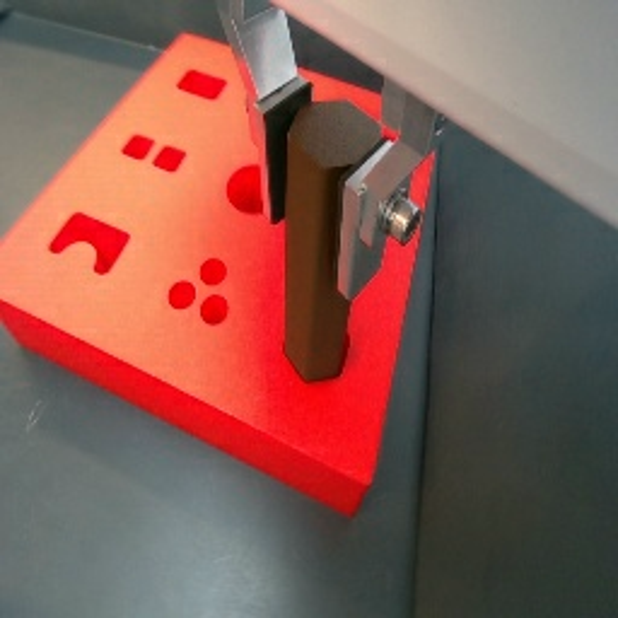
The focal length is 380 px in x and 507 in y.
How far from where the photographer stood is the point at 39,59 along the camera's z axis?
0.386 metres

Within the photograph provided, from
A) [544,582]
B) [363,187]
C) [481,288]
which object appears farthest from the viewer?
[481,288]

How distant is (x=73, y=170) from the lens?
24.6 cm

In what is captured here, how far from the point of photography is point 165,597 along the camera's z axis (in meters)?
0.188

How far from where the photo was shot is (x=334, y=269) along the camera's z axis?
0.488ft

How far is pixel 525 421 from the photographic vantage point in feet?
0.611

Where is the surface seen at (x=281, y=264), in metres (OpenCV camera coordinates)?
(-0.012, -0.020, 0.221)

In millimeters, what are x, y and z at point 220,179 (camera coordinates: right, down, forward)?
(-54, -64, 249)

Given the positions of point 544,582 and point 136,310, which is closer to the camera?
point 544,582

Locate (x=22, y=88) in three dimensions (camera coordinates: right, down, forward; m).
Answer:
(-0.272, -0.162, 0.364)

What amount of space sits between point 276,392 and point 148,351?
0.222 ft

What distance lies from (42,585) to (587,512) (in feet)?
0.829

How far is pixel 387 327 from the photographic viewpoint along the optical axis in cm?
20.6

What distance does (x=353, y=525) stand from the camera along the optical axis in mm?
207

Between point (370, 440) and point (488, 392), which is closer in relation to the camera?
point (370, 440)

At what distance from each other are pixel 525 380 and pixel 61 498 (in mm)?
254

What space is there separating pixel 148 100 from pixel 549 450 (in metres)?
0.306

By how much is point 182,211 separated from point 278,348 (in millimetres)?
96

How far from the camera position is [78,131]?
0.340 metres

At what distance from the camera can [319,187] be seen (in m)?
0.125

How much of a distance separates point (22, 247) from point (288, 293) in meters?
0.165

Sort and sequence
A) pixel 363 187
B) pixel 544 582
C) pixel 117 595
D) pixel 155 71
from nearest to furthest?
pixel 363 187
pixel 544 582
pixel 117 595
pixel 155 71

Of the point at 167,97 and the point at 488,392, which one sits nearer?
the point at 488,392
